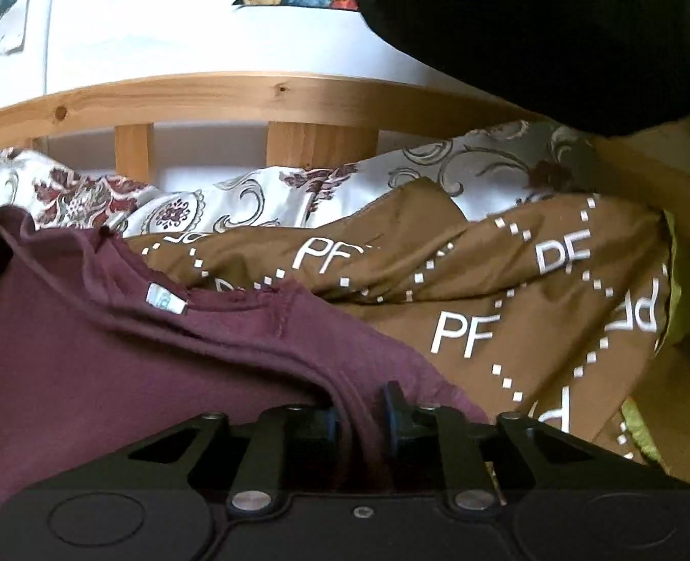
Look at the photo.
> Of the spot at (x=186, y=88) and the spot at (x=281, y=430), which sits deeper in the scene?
the spot at (x=186, y=88)
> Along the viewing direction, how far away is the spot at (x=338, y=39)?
38.4 cm
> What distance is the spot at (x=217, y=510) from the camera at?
5.1 cm
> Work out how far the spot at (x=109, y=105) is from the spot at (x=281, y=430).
45.1 cm
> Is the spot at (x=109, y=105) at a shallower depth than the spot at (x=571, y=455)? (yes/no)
no
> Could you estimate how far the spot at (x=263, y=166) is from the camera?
41.5 cm
